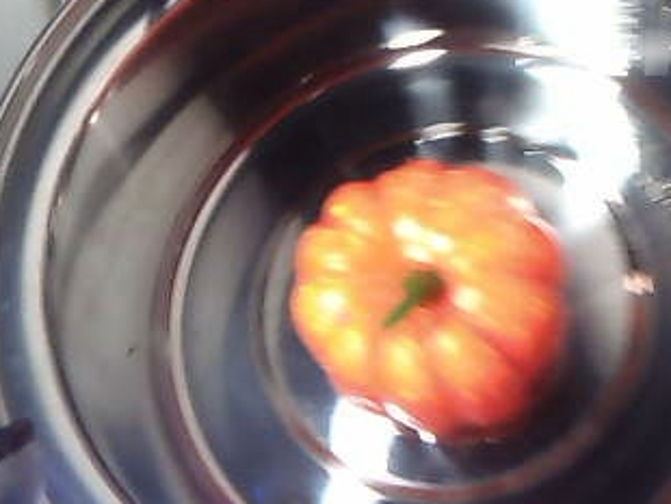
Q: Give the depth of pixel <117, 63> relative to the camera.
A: 287 millimetres
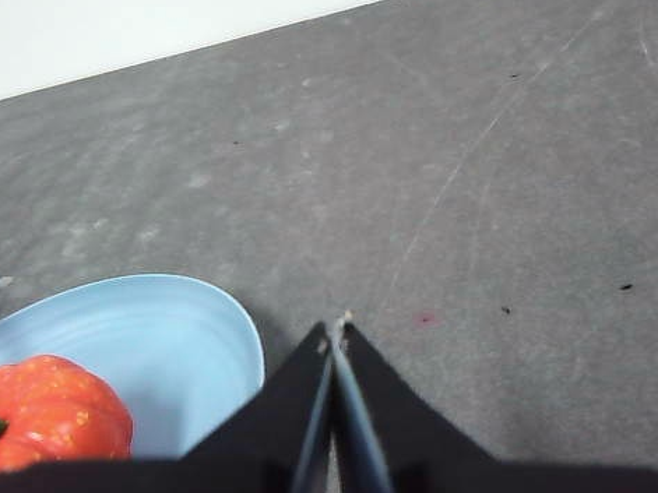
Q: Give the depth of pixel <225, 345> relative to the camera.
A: 305 millimetres
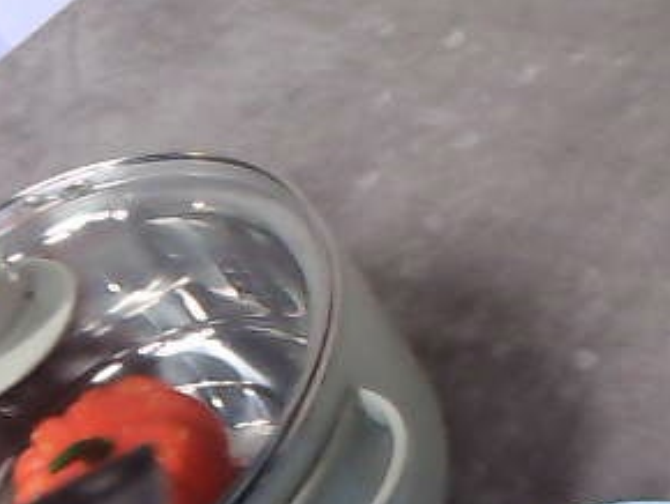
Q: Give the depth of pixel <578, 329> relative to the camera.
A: 493 millimetres
